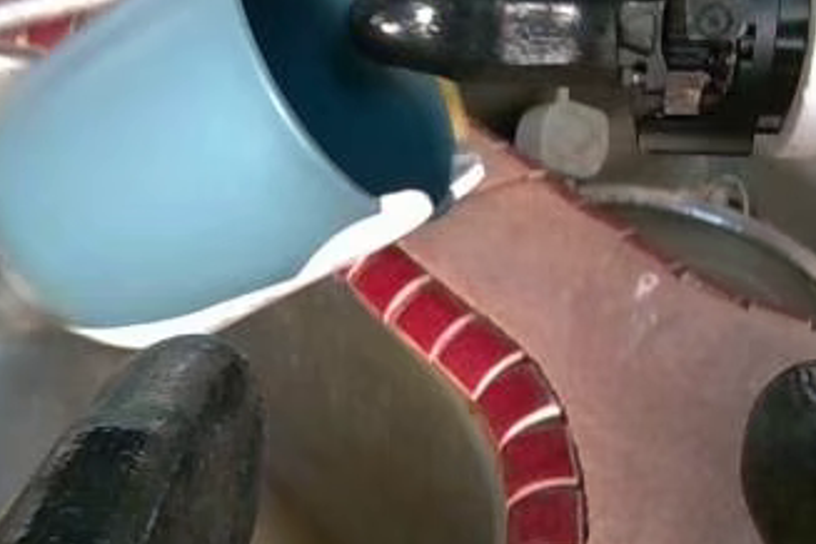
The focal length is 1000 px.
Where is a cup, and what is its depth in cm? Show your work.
Pixel: (170, 153)
Edge pixels: (115, 4), (288, 292)
Apparent size = √((288 - 115)² + (292 - 4)²) = 336 px
Real size ≈ 7.7 cm
Distance from the camera = focal length × real size / apparent size = 1000 × 7.7 / 336 = 22.9 cm
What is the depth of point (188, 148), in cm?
21.3
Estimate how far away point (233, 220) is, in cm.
22.0
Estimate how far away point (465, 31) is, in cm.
20.8
